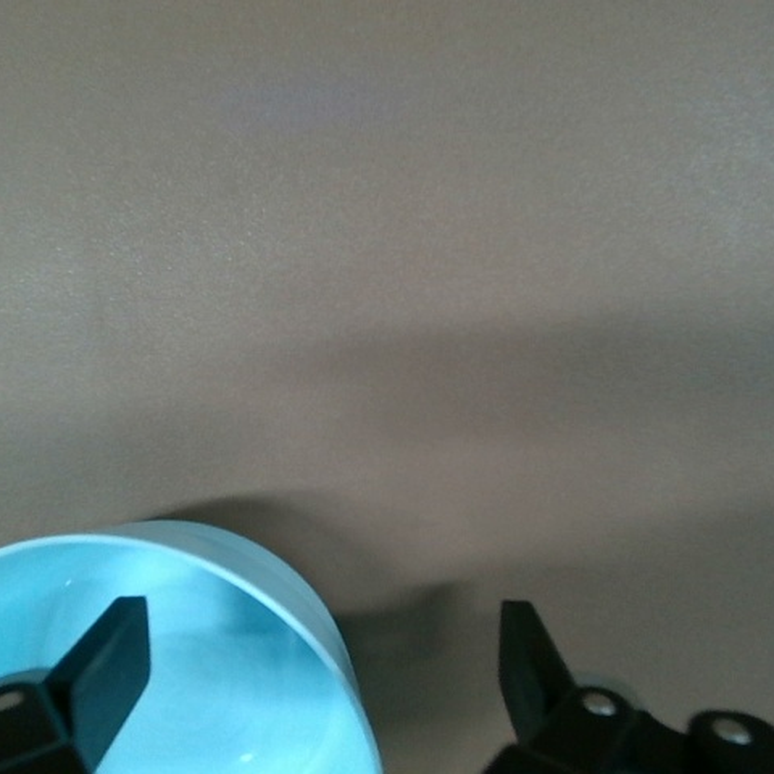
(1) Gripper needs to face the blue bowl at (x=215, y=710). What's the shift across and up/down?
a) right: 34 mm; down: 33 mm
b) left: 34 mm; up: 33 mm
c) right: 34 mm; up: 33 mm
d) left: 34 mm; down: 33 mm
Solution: d) left: 34 mm; down: 33 mm
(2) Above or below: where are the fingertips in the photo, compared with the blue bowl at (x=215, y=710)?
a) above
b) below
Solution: a) above
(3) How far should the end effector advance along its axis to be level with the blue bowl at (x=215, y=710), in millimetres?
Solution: 9 mm
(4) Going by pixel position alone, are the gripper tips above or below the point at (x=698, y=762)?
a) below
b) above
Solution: b) above
